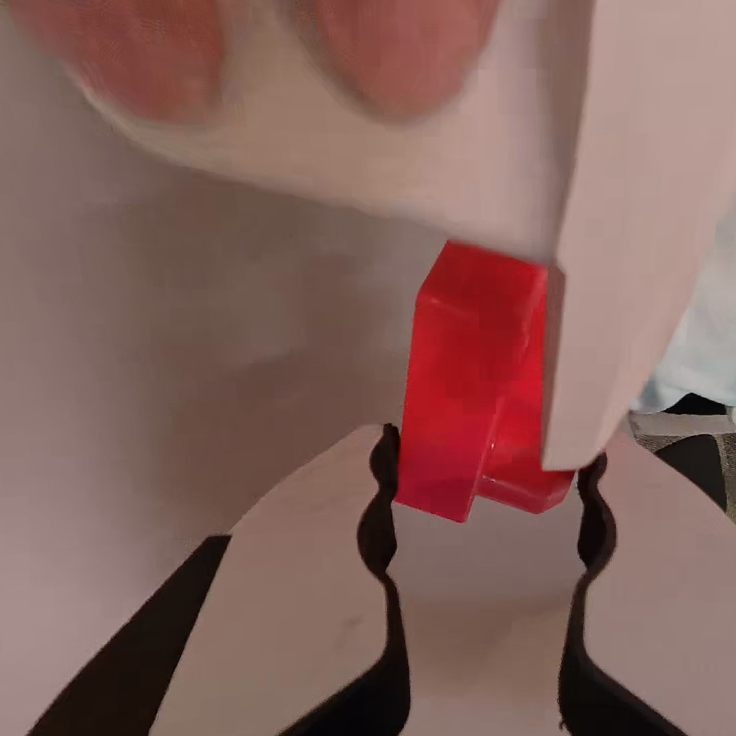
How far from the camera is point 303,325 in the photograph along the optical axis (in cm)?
28.0

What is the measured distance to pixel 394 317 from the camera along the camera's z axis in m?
0.297

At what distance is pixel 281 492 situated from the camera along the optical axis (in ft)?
0.340

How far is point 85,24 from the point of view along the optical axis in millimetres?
54

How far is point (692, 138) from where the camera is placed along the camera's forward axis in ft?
0.148

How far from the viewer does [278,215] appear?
0.282m

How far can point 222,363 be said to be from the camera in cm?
26.5

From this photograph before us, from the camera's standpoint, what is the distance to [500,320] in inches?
3.61

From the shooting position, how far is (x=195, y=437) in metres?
0.257

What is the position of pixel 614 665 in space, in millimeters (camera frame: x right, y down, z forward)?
(30, 36, 59)
